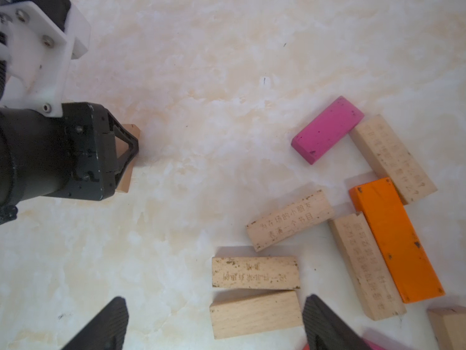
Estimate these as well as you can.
**Question:** Relative to the gripper, how far over to the left or right is the magenta block at <328, 128>, in m?
**Answer:** Right: 0.108 m

**Question:** Please say whether the plain block at <255, 314> lies to the right of the robot's hand. Return a boolean.
**Answer:** True

**Question:** How big a vertical shift, in the gripper frame, aims the gripper at the plain block at <255, 314>, in m?
**Answer:** Down: 0.080 m

**Question:** How far would the fingers have to move in a straight line to touch the orange block at <394, 241>, in m?
**Answer:** 0.164 m

**Question:** need the TCP aimed at the magenta block at <328, 128>, camera frame up or down?
**Answer:** Up

**Question:** How far should I advance the hand so its fingertips are level with the magenta block at <328, 128>, in m?
**Answer:** 0.139 m

**Question:** How much more forward travel do the fingers need to be level with the plain block at <255, 314>, in m?
**Answer:** 0.053 m

